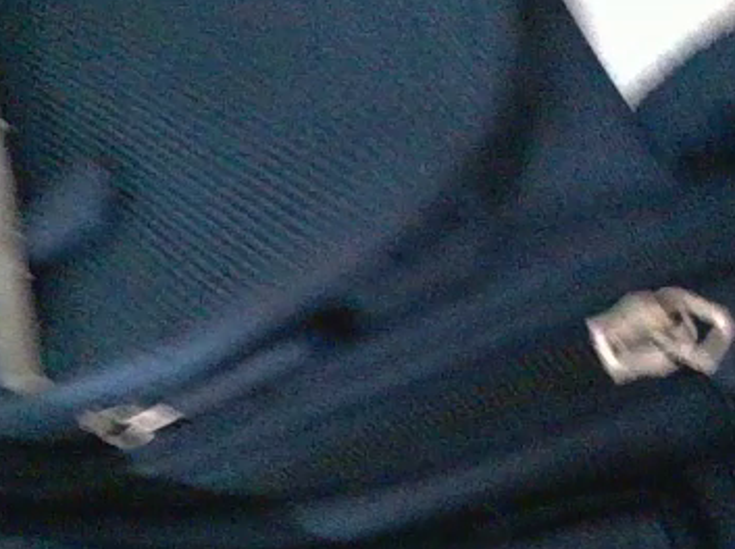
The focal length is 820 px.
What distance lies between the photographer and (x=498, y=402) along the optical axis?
0.399ft

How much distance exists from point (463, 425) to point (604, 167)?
44mm

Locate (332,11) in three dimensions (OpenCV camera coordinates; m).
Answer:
(-0.006, -0.042, 0.132)

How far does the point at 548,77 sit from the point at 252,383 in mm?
69

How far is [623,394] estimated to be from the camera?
0.366 feet

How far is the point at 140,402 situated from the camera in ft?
0.472

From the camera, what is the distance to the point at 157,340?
5.43 inches

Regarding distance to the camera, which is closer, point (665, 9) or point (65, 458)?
point (665, 9)

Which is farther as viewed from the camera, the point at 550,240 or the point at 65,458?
the point at 65,458

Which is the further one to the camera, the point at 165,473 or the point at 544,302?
the point at 165,473

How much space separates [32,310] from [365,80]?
78 millimetres

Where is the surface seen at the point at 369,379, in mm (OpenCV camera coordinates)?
(0, 17, 131)

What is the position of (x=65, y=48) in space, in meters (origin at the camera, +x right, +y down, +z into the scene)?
(-0.061, -0.045, 0.165)

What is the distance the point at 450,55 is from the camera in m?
0.119

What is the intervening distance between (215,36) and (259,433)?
0.070 metres

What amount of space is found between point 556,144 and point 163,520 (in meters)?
0.096

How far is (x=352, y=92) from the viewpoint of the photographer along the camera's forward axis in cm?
12.7

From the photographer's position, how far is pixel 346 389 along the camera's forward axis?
5.24 inches

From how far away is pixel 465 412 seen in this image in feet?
0.408

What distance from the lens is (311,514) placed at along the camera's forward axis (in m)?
0.135

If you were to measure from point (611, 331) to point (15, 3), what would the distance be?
143 mm
